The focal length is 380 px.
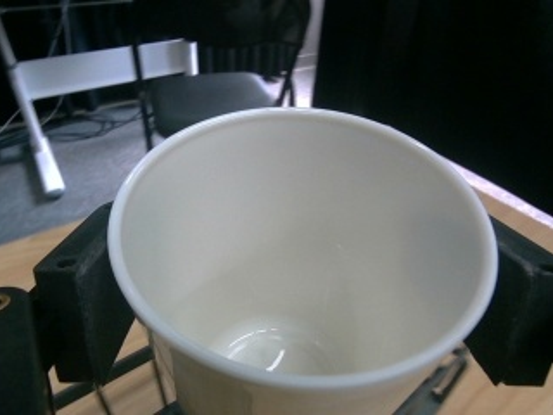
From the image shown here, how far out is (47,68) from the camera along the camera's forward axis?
149.9cm

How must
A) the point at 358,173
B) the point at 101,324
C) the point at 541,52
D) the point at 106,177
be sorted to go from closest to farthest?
the point at 101,324
the point at 358,173
the point at 541,52
the point at 106,177

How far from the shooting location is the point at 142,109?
998 mm

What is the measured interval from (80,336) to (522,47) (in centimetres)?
114.8

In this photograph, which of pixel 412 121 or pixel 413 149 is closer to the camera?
pixel 413 149

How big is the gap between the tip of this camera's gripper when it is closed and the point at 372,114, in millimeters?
1414

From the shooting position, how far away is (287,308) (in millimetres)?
134

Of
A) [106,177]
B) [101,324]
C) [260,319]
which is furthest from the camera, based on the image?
[106,177]

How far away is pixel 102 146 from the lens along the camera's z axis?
1.710 m

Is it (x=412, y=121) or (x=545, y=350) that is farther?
(x=412, y=121)

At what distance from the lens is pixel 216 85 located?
1156 millimetres

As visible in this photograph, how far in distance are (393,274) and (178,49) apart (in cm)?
186.5

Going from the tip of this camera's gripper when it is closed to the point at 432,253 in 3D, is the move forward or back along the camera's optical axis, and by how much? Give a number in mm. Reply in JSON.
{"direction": "back", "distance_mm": 30}

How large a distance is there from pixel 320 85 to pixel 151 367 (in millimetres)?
1320

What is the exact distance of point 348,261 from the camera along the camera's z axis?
109 mm

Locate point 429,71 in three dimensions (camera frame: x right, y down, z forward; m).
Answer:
(0.466, -0.415, 1.177)

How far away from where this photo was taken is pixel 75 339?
0.224ft

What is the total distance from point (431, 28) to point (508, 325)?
1.259m

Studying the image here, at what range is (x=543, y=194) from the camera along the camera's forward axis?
991mm

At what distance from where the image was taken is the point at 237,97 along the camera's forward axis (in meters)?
1.084

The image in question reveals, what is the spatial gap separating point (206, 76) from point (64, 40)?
2.718 ft

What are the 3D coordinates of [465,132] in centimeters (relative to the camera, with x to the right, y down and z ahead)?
(55.0, -22.0, 113.0)

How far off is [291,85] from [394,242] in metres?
1.077

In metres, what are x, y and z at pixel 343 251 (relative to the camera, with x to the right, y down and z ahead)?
(0.019, 0.013, 0.109)

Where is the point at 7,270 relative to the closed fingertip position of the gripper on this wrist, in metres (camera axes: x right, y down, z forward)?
(-0.251, 0.051, 0.215)

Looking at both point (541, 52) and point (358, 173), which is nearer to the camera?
point (358, 173)

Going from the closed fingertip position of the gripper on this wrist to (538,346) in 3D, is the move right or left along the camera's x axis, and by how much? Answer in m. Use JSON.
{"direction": "right", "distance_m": 0.047}
